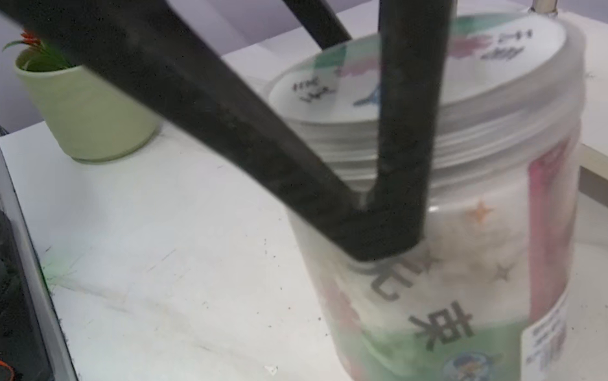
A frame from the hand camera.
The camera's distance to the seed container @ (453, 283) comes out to 9.9 cm.
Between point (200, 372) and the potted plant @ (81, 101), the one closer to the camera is point (200, 372).
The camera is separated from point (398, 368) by 11.8 cm.
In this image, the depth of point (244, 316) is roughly 31.1 cm.
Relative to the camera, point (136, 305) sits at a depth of 33.2 cm.
